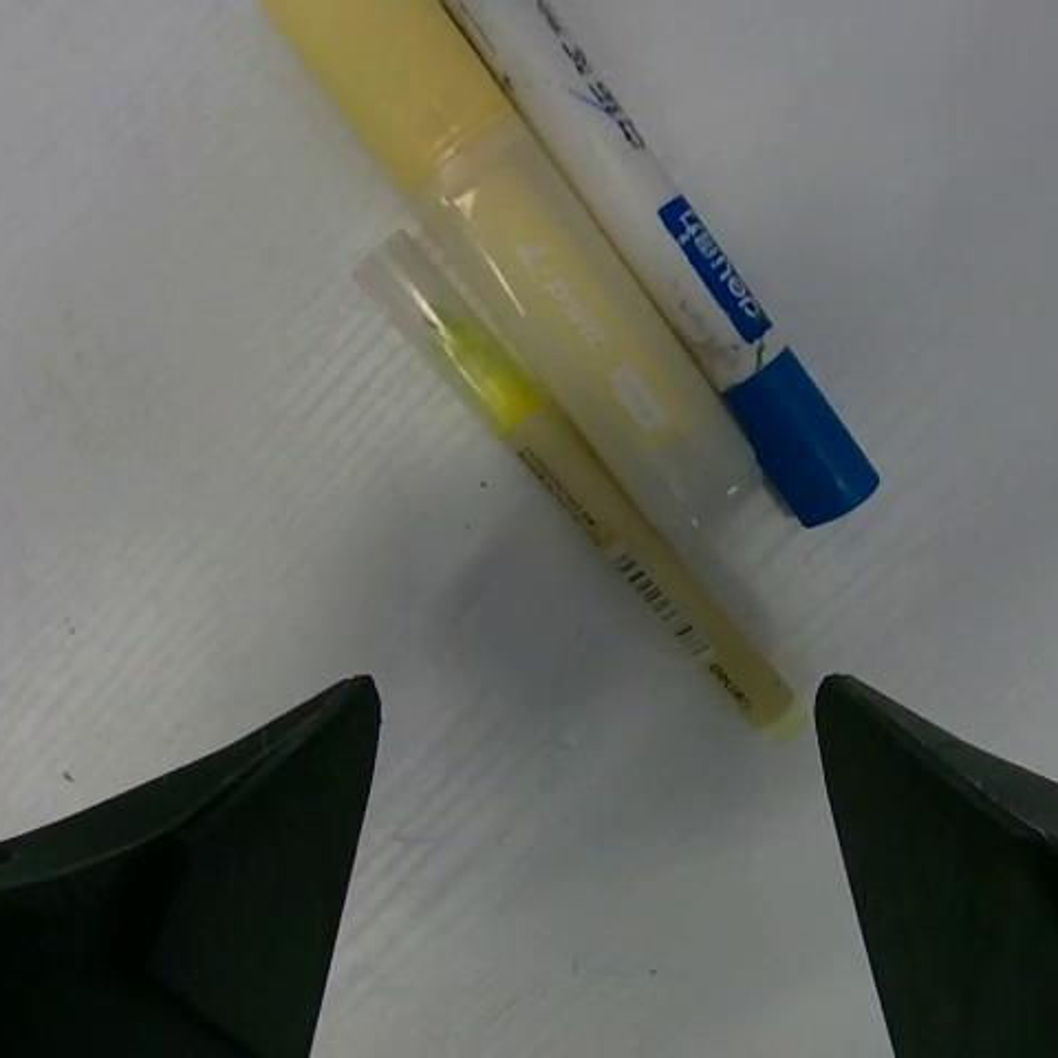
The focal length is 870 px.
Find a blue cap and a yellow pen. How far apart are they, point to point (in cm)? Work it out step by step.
Blue cap: pixel (814, 461), depth ≈ 15.4 cm
Yellow pen: pixel (422, 303), depth ≈ 15.6 cm
Difference across the image ≈ 7.6 cm
Depth difference = 15.6 - 15.4 = 0.2 cm
Total distance = √(difference across the image² + depth difference²) = √(7.6² + 0.2²) = 7.6 cm
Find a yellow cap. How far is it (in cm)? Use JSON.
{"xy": [393, 60], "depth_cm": 13.8}
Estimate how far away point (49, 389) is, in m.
0.158
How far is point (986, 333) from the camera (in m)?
0.165
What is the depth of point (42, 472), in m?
0.160
